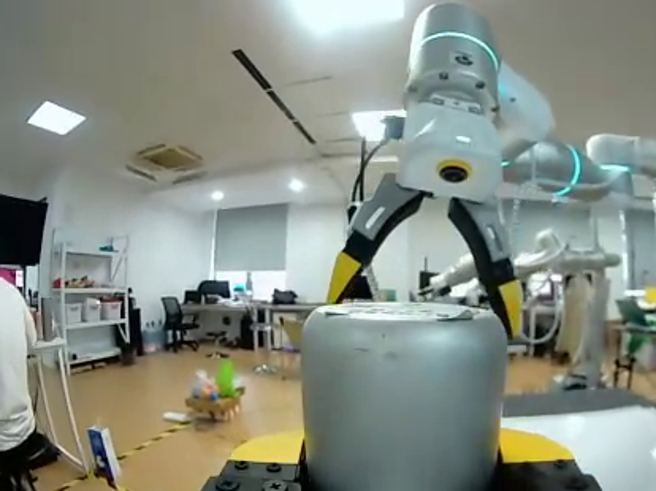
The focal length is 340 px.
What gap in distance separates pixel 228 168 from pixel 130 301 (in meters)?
2.356

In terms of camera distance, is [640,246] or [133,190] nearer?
[640,246]

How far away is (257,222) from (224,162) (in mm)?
1606

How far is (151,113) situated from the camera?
110.73 inches

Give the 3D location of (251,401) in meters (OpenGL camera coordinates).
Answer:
(-0.748, -1.348, -2.732)

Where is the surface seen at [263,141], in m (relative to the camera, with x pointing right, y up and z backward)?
(-0.774, 1.188, -3.705)

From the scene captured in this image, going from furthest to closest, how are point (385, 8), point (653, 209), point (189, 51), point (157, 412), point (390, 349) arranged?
point (653, 209), point (157, 412), point (189, 51), point (385, 8), point (390, 349)

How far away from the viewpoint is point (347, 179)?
15.597 ft

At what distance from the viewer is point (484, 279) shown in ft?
0.872

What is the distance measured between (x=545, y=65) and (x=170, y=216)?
5.407 meters

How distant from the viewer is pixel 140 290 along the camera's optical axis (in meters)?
4.559

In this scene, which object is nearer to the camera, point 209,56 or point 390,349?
point 390,349

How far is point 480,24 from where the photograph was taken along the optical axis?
11.72 inches

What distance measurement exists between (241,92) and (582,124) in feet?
10.495

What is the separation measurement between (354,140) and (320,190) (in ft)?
5.393

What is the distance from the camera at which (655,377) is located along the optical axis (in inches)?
78.21

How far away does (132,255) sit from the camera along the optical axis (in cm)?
446.9

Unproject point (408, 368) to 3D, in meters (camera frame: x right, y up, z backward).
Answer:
(0.015, -0.024, -0.061)

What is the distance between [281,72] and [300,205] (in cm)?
326.9

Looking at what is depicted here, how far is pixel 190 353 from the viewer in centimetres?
462.1

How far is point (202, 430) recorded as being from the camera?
205.4 cm

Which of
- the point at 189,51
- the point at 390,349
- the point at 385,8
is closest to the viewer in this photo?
the point at 390,349

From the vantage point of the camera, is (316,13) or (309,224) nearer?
(316,13)
